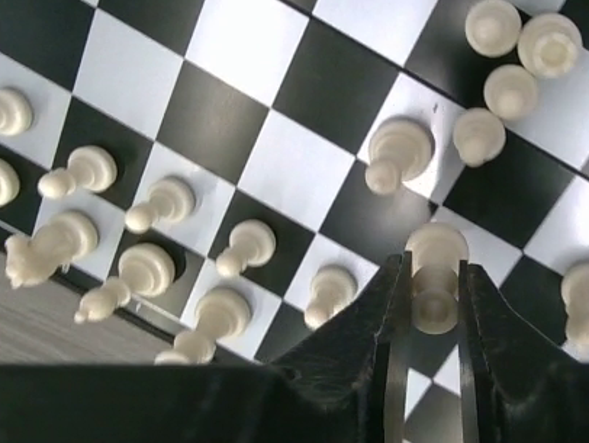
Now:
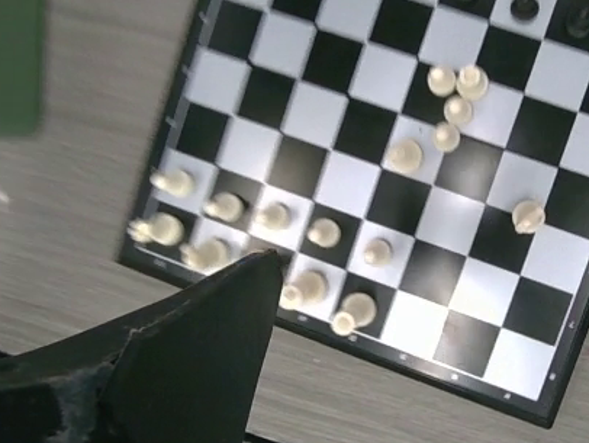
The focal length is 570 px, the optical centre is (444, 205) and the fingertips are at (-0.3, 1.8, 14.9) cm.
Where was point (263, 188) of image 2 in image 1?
[151, 147]
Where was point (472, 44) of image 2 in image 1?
out of view
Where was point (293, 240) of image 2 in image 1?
[200, 239]
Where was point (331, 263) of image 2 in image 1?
[260, 285]
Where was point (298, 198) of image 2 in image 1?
[211, 176]
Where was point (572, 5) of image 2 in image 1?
out of view
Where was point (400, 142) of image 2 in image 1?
[395, 124]
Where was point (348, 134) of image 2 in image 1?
[303, 88]
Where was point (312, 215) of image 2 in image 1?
[232, 209]
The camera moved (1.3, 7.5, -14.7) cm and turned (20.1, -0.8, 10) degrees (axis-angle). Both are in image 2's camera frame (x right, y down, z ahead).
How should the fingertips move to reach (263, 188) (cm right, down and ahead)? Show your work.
Match in image 1: (151, 147)
Lens distortion: small
Corrected for the turn = (151, 147) rotated by (-20.1, 0.8, -10) degrees = (161, 403)
Disparity in y = 403 - 188 = 215 px
Pixels from centre = 403 - 205 = 198 px
Depth = (focal length * move down - pixels from centre * move ahead) / disparity = (570 * 7.5 - 198 * (-14.7)) / 215 = (4275 - (-2910.6)) / 215 = 7185.6 / 215 = 33.4 cm
Right of the camera = (x - centre x) * depth / focal length = (263 - 444) * 33.4 / 570 = -10.6 cm
Down from the camera = (y - centre y) * depth / focal length = (188 - 205) * 33.4 / 570 = -1.0 cm
From the fingertips = (right, down, depth) - fingertips = (-10.6, -1.0, 33.4) - (-0.3, 1.8, 14.9) = (-10.3, -2.8, 18.5) cm
Between the fingers? no
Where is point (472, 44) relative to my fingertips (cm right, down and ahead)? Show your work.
Match in image 1: out of view, so can't triangulate
Depth ~ 31.7 cm
Right of the camera = (x - centre x) * depth / focal length = (472 - 444) * 31.7 / 570 = 1.6 cm
Down from the camera = (y - centre y) * depth / focal length = (44 - 205) * 31.7 / 570 = -9.0 cm
From the fingertips = (right, down, depth) - fingertips = (1.6, -9.0, 31.7) - (-0.3, 1.8, 14.9) = (1.9, -10.8, 16.8) cm
Between the fingers? no
